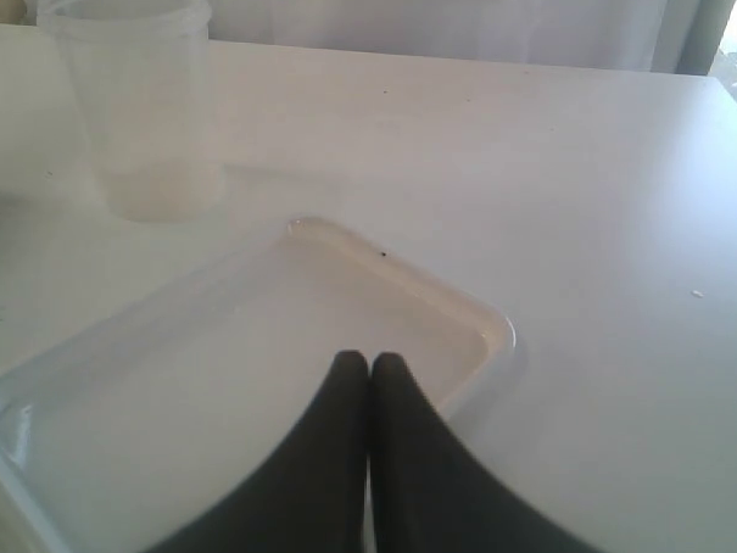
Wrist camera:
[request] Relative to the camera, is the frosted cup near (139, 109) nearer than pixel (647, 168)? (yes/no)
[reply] Yes.
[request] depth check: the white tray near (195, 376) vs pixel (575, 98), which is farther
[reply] pixel (575, 98)
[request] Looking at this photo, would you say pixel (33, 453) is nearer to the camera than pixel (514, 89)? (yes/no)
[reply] Yes.
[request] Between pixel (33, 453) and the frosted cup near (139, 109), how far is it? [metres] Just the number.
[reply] 0.179
